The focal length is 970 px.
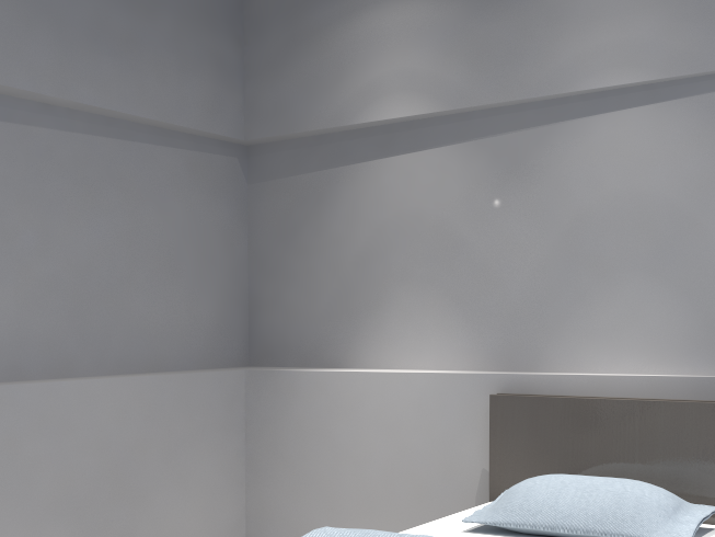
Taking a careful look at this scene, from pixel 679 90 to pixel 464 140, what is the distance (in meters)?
0.92

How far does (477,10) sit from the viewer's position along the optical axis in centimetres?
404

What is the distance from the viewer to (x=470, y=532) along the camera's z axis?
10.3 ft

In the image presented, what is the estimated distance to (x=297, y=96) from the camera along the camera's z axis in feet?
14.9

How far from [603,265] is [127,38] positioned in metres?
2.18

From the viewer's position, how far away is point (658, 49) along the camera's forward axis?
3620 millimetres

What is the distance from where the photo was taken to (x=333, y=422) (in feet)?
13.8

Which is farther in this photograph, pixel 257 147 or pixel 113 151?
pixel 257 147

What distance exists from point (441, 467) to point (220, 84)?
2052mm

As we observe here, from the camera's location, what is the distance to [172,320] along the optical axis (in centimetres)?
440

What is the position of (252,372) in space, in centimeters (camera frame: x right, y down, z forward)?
(-48, 47, 443)

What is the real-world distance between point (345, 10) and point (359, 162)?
69 centimetres

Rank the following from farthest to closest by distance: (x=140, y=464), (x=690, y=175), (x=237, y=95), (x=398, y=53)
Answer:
(x=237, y=95) > (x=398, y=53) > (x=140, y=464) > (x=690, y=175)

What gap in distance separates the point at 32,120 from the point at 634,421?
2561mm

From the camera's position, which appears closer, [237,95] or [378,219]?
[378,219]

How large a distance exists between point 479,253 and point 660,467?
117 cm

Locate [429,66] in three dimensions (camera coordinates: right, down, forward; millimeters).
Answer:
(310, -866, 4166)

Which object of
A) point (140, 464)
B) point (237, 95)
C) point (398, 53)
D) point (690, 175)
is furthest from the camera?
point (237, 95)

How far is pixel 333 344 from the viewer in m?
4.50

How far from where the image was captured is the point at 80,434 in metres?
3.74

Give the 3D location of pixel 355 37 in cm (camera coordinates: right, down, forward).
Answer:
(-1, -104, 439)

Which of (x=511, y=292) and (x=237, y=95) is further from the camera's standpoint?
(x=237, y=95)

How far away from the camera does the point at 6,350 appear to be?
3.69 metres
